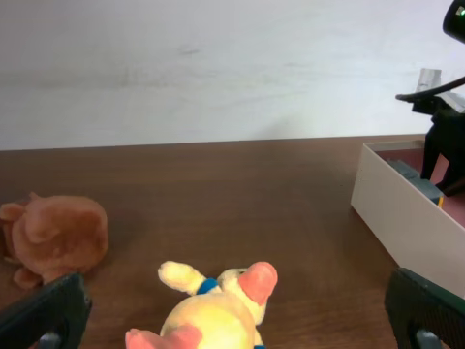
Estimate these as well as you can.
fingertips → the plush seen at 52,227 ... 259 mm
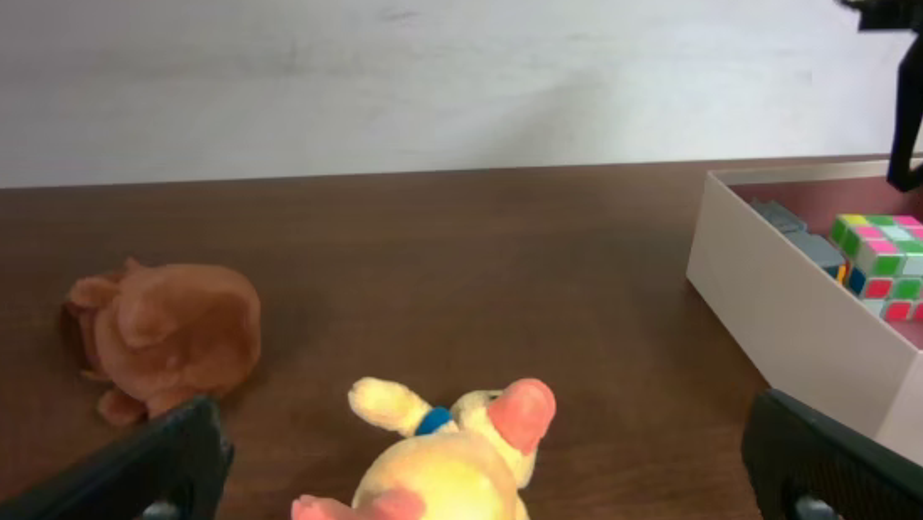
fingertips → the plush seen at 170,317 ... 259 mm
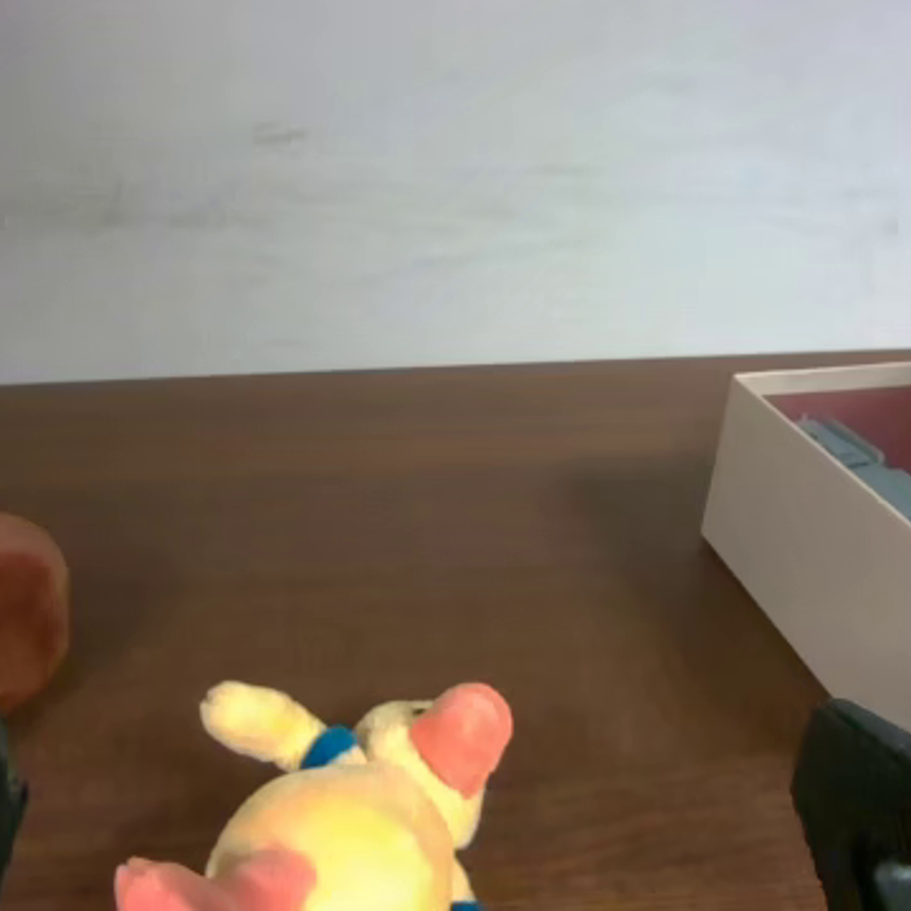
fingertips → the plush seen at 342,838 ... 126 mm
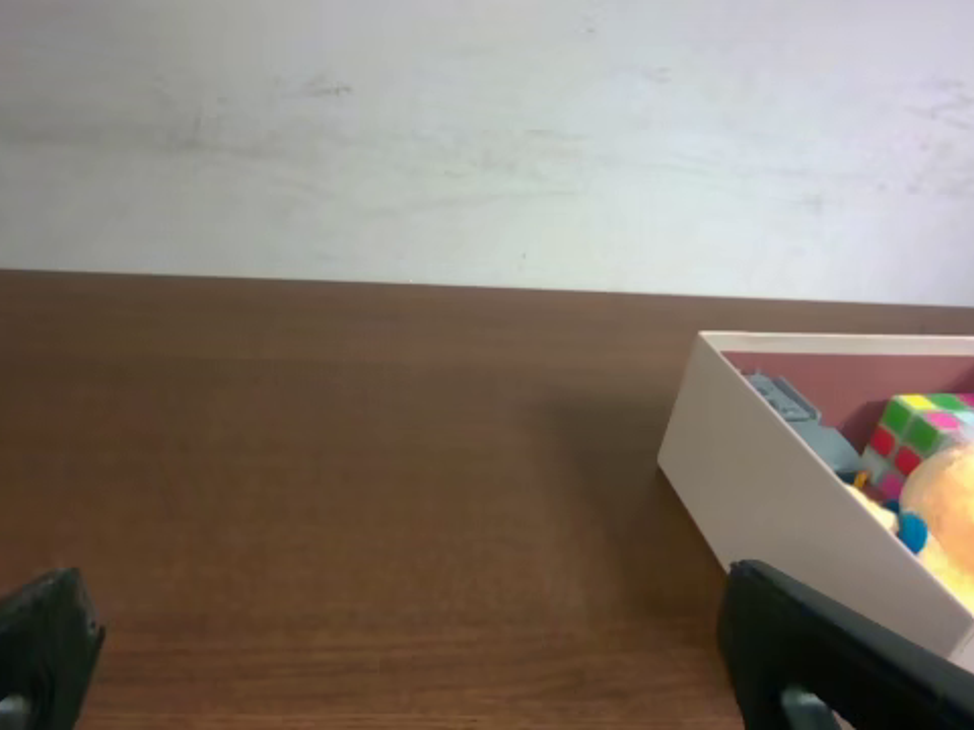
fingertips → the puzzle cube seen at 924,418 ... 397 mm
